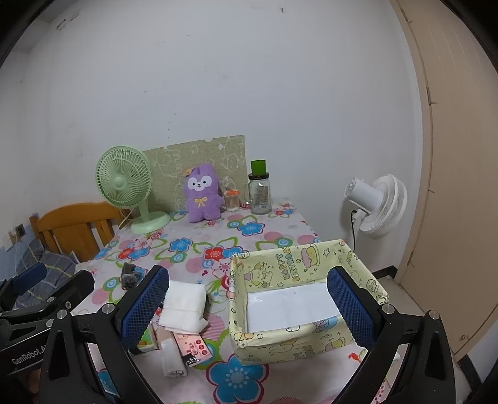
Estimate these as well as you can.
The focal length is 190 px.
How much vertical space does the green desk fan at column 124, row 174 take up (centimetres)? About 30.0 centimetres.
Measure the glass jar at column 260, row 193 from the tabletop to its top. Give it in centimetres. About 13.3 centimetres.
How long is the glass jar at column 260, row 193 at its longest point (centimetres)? About 13.9 centimetres.
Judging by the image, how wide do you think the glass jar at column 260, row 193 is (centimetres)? About 7.4 centimetres.
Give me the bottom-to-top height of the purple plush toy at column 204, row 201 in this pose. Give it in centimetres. About 16.3 centimetres.
